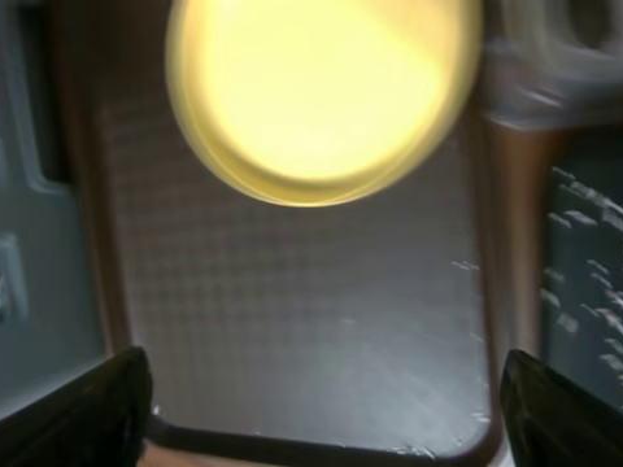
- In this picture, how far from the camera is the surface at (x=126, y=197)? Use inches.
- Roughly 13in.
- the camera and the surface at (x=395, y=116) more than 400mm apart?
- nope
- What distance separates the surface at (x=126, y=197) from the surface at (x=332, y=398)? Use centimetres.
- Around 22cm, point to point.
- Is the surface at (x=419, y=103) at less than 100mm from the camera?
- nope
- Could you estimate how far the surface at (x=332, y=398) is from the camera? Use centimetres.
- The depth is 28cm.
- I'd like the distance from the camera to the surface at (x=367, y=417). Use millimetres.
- Estimated at 276mm.
